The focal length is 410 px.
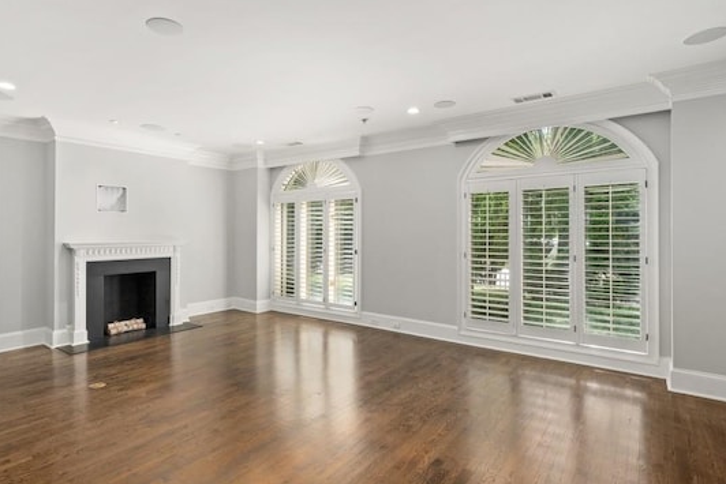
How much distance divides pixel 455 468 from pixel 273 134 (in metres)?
4.69

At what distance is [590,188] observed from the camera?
4.51 metres

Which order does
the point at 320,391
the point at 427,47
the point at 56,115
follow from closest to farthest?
the point at 427,47 → the point at 320,391 → the point at 56,115

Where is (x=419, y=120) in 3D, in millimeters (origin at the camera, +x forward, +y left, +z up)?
(5177, -702, 1525)

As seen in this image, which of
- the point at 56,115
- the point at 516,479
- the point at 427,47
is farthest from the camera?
the point at 56,115

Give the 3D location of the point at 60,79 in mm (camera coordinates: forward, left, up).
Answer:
(3578, 2719, 1462)

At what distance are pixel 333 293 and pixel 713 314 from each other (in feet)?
14.7

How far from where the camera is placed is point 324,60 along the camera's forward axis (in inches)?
130

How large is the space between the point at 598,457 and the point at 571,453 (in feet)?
0.52

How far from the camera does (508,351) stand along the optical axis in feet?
16.5

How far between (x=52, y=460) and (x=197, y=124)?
154 inches

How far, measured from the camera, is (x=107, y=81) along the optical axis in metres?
3.66

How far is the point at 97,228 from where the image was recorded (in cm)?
553

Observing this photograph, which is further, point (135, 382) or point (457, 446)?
point (135, 382)

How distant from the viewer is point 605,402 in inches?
143

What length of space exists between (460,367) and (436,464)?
194 centimetres

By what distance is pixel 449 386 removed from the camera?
395 cm

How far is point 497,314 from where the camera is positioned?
5.10 m

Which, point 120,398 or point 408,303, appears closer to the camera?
point 120,398

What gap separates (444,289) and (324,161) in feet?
9.20

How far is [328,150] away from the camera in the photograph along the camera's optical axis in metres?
6.43

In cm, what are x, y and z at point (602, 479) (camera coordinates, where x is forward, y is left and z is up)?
(253, -140, -139)

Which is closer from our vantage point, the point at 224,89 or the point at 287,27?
the point at 287,27
